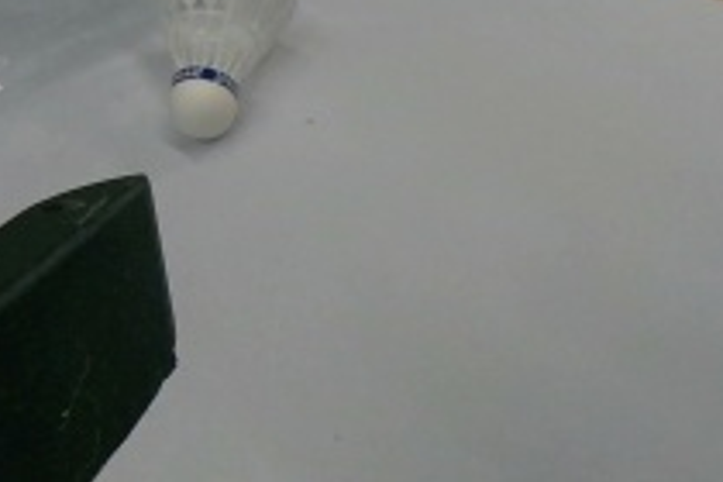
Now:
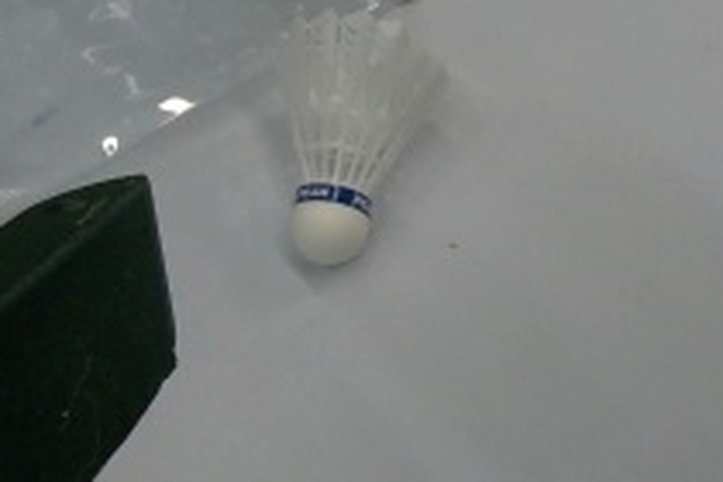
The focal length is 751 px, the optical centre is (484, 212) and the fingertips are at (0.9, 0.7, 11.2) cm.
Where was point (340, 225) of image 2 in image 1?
[210, 99]
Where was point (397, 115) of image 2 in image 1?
[255, 17]
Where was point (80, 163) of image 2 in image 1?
out of view
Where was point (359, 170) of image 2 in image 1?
[225, 57]
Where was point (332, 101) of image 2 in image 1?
[196, 4]
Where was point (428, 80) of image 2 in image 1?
out of view
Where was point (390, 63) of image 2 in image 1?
out of view
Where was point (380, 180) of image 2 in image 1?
[244, 73]
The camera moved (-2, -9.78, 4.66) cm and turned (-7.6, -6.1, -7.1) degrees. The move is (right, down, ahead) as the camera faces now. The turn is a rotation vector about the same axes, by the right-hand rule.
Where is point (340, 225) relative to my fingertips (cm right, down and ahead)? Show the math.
Same point in image 1: (210, 99)
Lens distortion: small
Corrected for the turn = (210, 99) rotated by (7.6, 6.1, 7.1) degrees = (312, -29)
Parallax in y = -29 - 225 = -254 px
Pixels from centre = -29 - 212 = -241 px
Depth = (focal length * move down - pixels from centre * move ahead) / parallax = (751 * (-9.78) - (-241) * 4.66) / (-254) = (-7344.78 - (-1123.06)) / (-254) = -6221.72 / (-254) = 24.5 cm
Right of the camera = (x - centre x) * depth / focal length = (340 - 484) * 24.5 / 751 = -4.7 cm
Down from the camera = (y - centre y) * depth / focal length = (225 - 212) * 24.5 / 751 = 0.4 cm
Offset = (right, down, depth) - fingertips = (-4.7, 0.4, 24.5) - (0.9, 0.7, 11.2) = (-5.6, -0.3, 13.3) cm
Is that point where the fingertips would close? no
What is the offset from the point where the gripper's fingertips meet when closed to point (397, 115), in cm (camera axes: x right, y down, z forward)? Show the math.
Same point in image 1: (255, 17)
Lens distortion: small
Corrected for the turn = (255, 17) rotated by (7.6, 6.1, 7.1) degrees = (364, -110)
Parallax in y = -110 - 115 = -225 px
Pixels from centre = -110 - 212 = -322 px
Depth = (focal length * move down - pixels from centre * move ahead) / parallax = (751 * (-9.78) - (-322) * 4.66) / (-225) = (-7344.78 - (-1500.52)) / (-225) = -5844.26 / (-225) = 26.0 cm
Right of the camera = (x - centre x) * depth / focal length = (397 - 484) * 26.0 / 751 = -3.0 cm
Down from the camera = (y - centre y) * depth / focal length = (115 - 212) * 26.0 / 751 = -3.4 cm
Offset = (right, down, depth) - fingertips = (-3.0, -3.4, 26.0) - (0.9, 0.7, 11.2) = (-3.9, -4.1, 14.8) cm
Is that point where the fingertips would close? no
